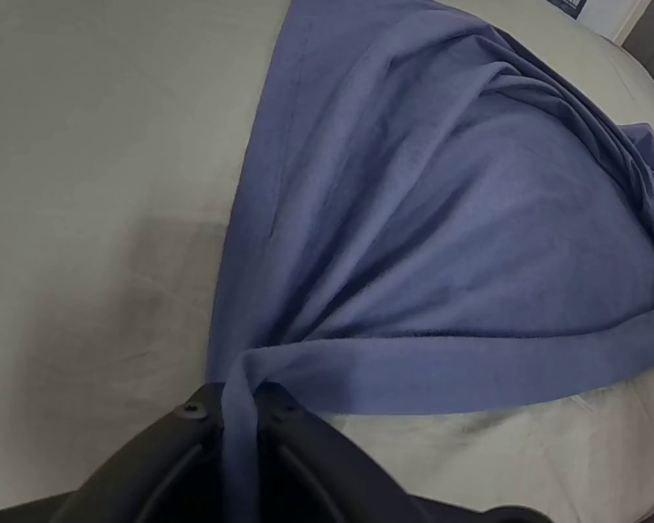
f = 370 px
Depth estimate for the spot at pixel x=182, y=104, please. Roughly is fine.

17 centimetres

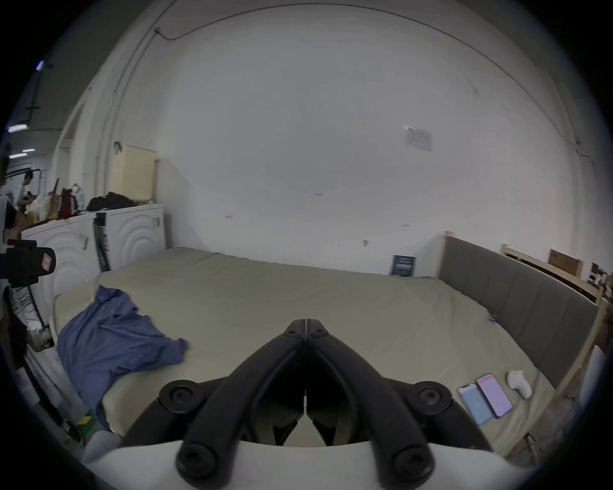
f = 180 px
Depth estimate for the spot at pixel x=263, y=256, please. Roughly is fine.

129 centimetres

